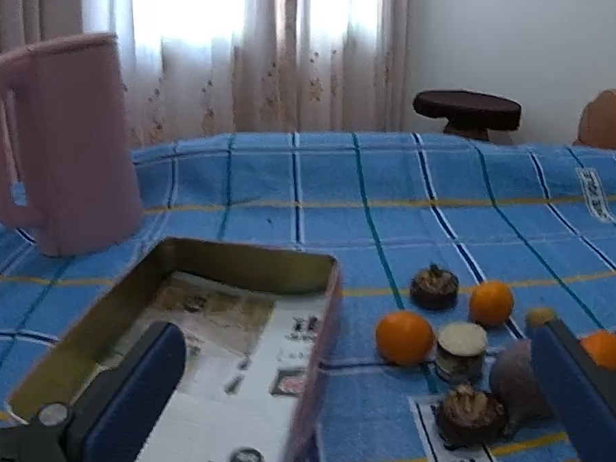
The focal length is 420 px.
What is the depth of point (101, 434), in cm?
6.1
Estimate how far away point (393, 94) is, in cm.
251.8
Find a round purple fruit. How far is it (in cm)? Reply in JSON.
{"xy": [516, 384], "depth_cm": 20.2}
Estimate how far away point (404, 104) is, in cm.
264.3
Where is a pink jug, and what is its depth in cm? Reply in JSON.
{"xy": [62, 149], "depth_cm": 32.1}
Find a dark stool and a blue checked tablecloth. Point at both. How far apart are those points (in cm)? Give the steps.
Dark stool: pixel (468, 111), depth ~ 207.4 cm
Blue checked tablecloth: pixel (369, 203), depth ~ 47.6 cm
Gap in the image plane ~ 74.6 cm
Depth gap = 207.4 - 47.6 = 159.8 cm
Straight-line distance = sqrt(gap in the image plane**2 + depth gap**2) = sqrt(74.6**2 + 159.8**2) = 176.4 cm
